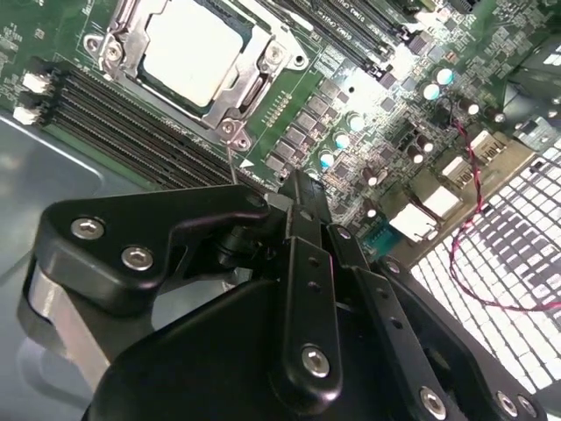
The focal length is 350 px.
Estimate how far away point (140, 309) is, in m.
0.069
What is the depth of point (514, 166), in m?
0.177
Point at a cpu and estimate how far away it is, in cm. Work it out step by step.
Pixel: (189, 48)
Edge pixels: (148, 25), (227, 72)
Span in pixels = √((227 − 148)² + (72 − 25)²) = 92 px
Actual span ≈ 4.5 cm
Depth = focal length × actual span / span in pixels = 350 × 4.5 / 92 = 17.1 cm
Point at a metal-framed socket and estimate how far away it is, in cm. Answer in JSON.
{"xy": [249, 97], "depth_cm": 19.1}
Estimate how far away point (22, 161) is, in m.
0.185
